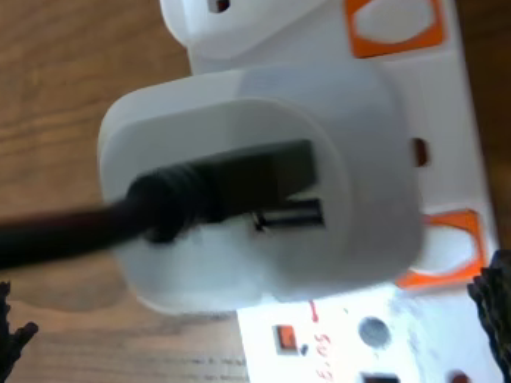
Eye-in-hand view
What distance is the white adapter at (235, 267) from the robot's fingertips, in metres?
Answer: roughly 0.01 metres
